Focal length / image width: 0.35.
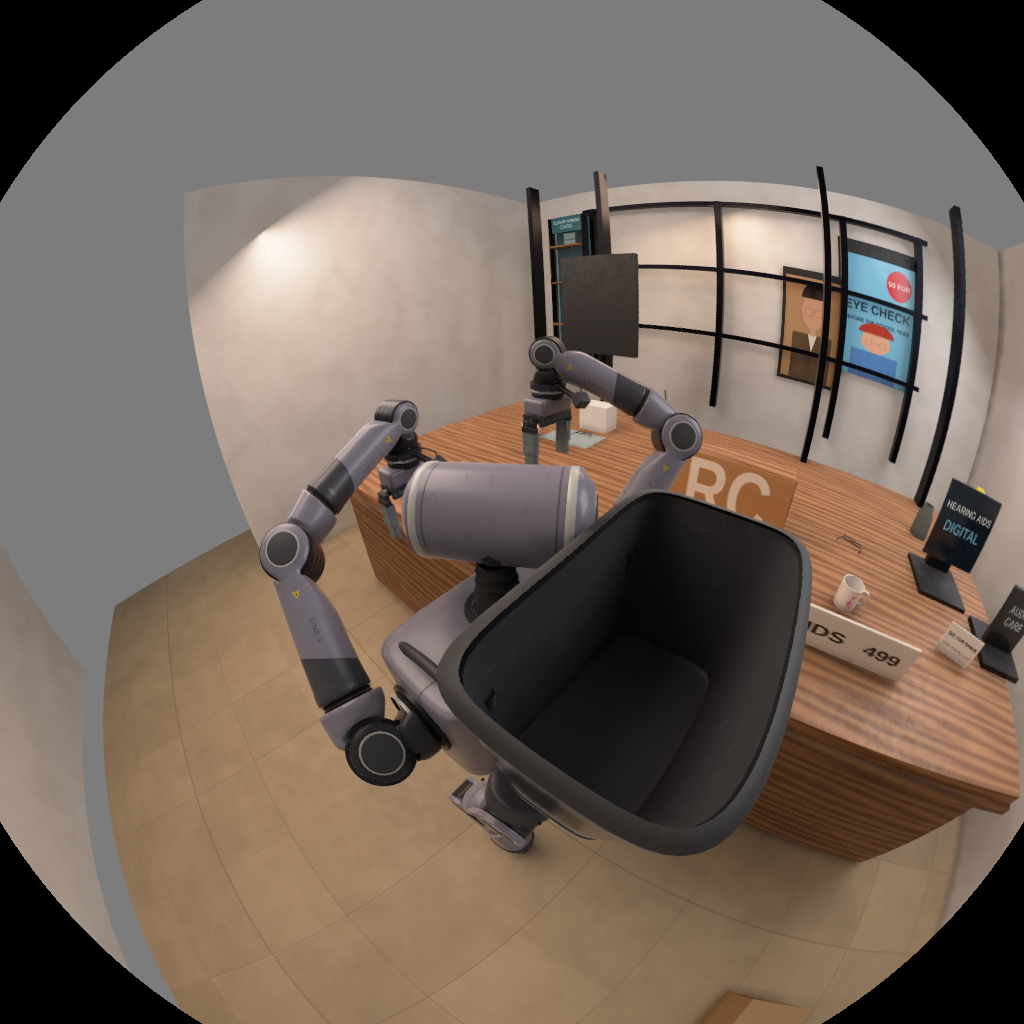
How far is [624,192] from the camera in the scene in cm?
244.0

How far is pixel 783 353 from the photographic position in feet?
7.395

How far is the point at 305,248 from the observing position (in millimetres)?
1849

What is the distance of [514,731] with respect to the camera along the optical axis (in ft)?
1.296

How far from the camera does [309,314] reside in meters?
2.111

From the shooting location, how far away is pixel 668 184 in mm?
2134

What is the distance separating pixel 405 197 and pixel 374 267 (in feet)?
2.525

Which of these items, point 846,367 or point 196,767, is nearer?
point 196,767

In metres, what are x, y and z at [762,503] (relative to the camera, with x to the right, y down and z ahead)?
(0.916, -0.031, 1.099)

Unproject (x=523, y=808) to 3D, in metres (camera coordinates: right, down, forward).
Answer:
(0.022, 0.568, 0.528)

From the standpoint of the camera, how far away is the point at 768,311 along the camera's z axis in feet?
7.226

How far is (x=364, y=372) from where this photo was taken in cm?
264.3

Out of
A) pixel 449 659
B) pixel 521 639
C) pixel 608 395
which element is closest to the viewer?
pixel 449 659

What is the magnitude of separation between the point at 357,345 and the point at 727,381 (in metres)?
3.246

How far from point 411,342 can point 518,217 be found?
2.067m

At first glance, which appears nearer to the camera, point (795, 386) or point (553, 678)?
point (553, 678)

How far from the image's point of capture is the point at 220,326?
5.402 feet

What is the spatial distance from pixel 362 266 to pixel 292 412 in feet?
4.255

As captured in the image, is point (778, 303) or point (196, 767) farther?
point (778, 303)

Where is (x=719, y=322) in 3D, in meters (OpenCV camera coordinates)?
(1.792, -1.636, 2.458)

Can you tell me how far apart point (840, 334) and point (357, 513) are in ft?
12.552

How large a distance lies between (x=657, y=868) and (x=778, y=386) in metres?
3.458

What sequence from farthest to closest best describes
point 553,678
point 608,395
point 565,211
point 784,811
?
point 565,211
point 784,811
point 608,395
point 553,678
